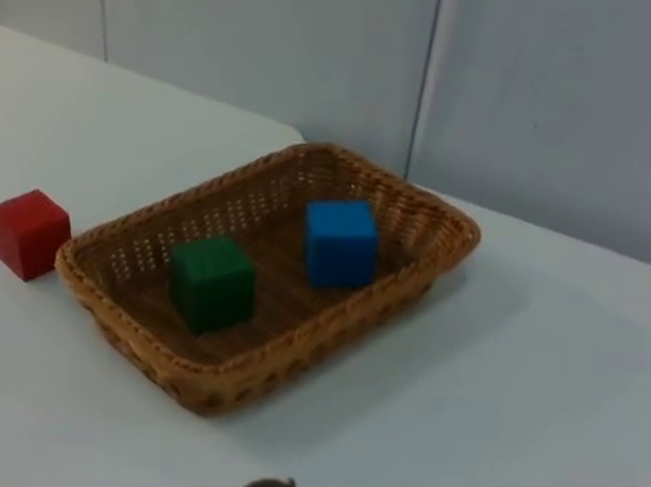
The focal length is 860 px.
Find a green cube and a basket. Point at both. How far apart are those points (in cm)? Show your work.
Green cube: pixel (211, 281), depth ~ 61.5 cm
Basket: pixel (250, 374), depth ~ 54.2 cm
Difference in the image plane ~ 6.6 cm
Depth difference = 61.5 - 54.2 = 7.3 cm
Straight-line distance = sqrt(difference in the image plane**2 + depth difference**2) = sqrt(6.6**2 + 7.3**2) = 9.8 cm
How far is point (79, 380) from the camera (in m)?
0.622
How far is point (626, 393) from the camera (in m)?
0.617
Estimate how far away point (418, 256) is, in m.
0.702
